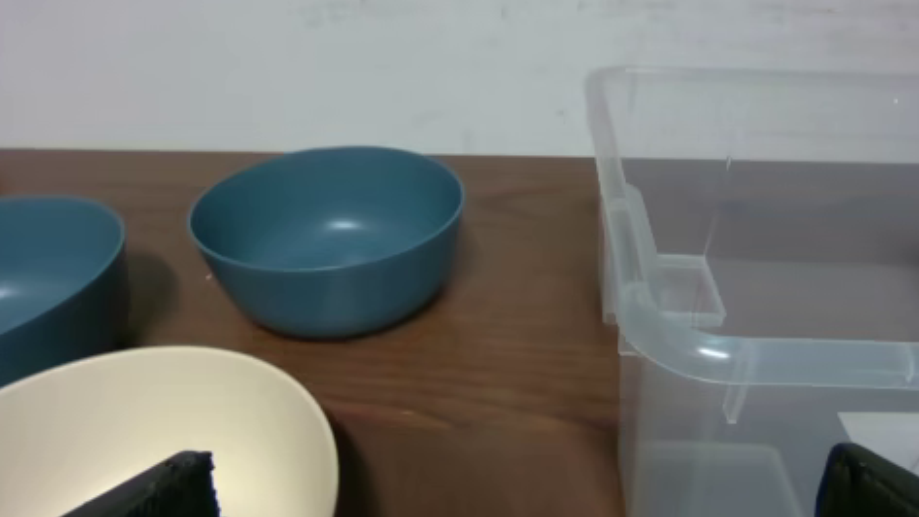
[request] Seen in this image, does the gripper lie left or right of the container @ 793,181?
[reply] Left
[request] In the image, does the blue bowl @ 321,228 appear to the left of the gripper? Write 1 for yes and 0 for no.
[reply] 1
